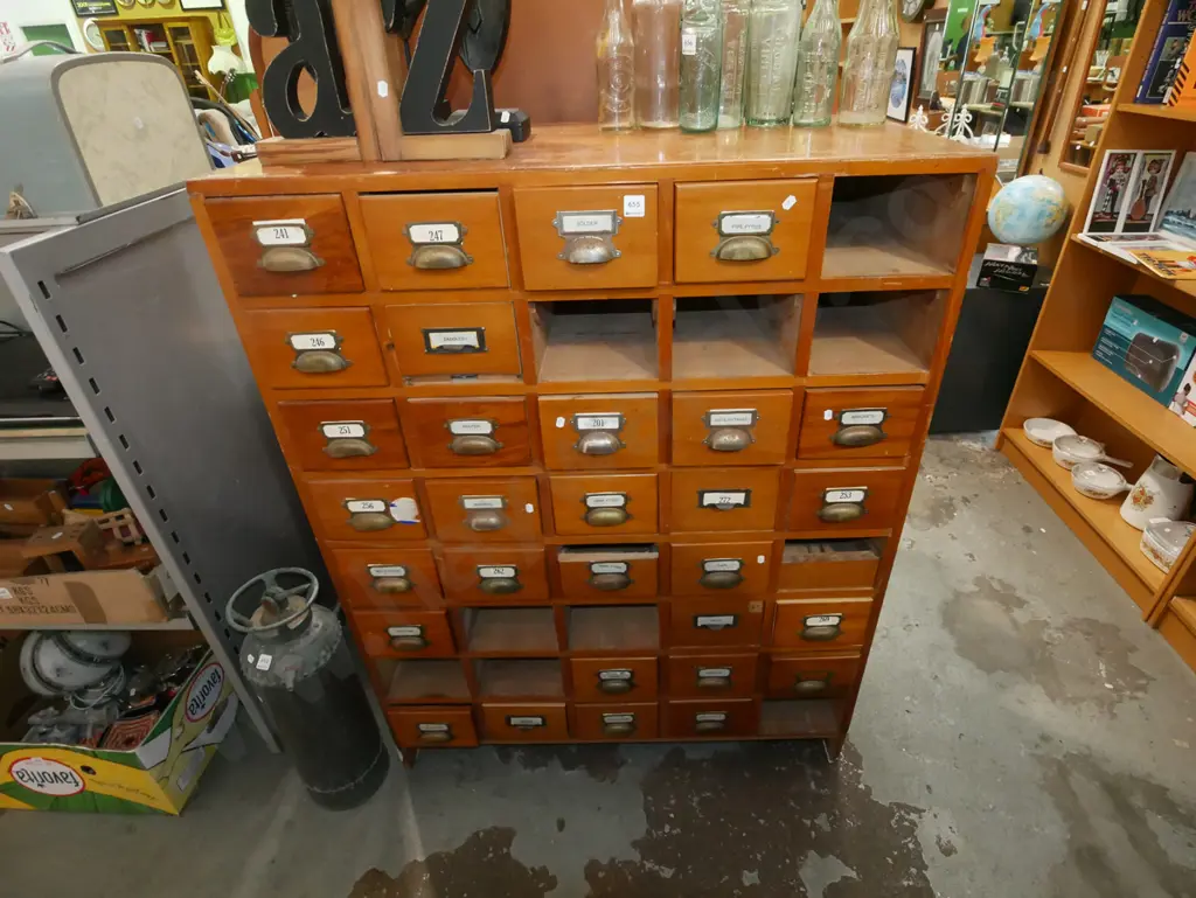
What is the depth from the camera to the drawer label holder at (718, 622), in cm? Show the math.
Edge pixels: (694, 622), (736, 621)
Physical size across the line of sight ≈ 7.6 cm
Apparent size = sqrt((736 - 694)^2 + (622 - 621)^2) = 42 px
Focal length ≈ 620 px
Distance from the camera = focal length * physical size / apparent size = 620 * 7.6 / 42 = 112.2 cm
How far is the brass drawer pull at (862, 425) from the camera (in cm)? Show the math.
Edge pixels: (832, 436), (886, 436)
Physical size across the line of sight ≈ 7.9 cm
Apparent size = 886 - 832 = 54 px
Distance from the camera = focal length * physical size / apparent size = 620 * 7.9 / 54 = 90.7 cm
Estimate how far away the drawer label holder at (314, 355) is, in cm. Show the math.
Edge pixels: (291, 363), (349, 363)
Physical size across the line of sight ≈ 7.9 cm
Apparent size = 349 - 291 = 58 px
Distance from the camera = focal length * physical size / apparent size = 620 * 7.9 / 58 = 84.4 cm
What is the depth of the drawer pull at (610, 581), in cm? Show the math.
Edge pixels: (589, 580), (632, 580)
Physical size across the line of sight ≈ 7.5 cm
Apparent size = 632 - 589 = 43 px
Distance from the camera = focal length * physical size / apparent size = 620 * 7.5 / 43 = 108.1 cm
